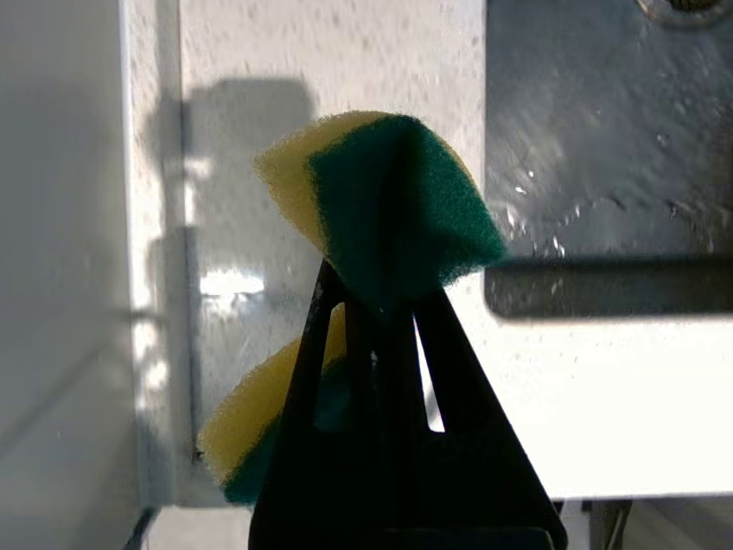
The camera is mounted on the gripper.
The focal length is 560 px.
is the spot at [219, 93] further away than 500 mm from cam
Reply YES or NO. NO
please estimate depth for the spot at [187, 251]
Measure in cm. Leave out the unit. 28.9
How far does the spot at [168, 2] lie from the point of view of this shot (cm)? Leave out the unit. 26.2
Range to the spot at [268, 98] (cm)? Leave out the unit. 28.4
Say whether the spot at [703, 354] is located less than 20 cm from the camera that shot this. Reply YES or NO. NO
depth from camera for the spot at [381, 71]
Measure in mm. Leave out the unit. 291
